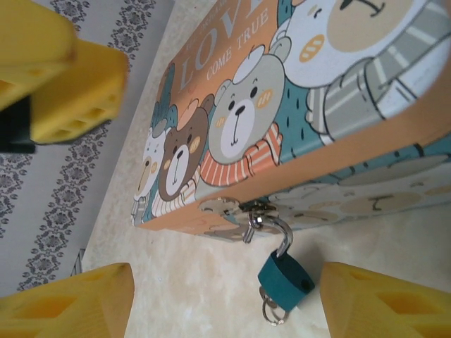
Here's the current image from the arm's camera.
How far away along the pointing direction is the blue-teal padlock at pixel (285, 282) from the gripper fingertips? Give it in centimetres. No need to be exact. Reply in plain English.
In the gripper's forward direction, the gap from the tips to the blue-teal padlock at pixel (285, 282) measures 2 centimetres.
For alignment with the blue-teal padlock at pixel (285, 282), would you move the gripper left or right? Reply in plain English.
In this image, the blue-teal padlock at pixel (285, 282) sits on the gripper's right.
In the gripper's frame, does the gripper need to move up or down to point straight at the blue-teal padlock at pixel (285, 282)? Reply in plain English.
To aim directly at the blue-teal padlock at pixel (285, 282), the end effector must shift, in its own frame, down.
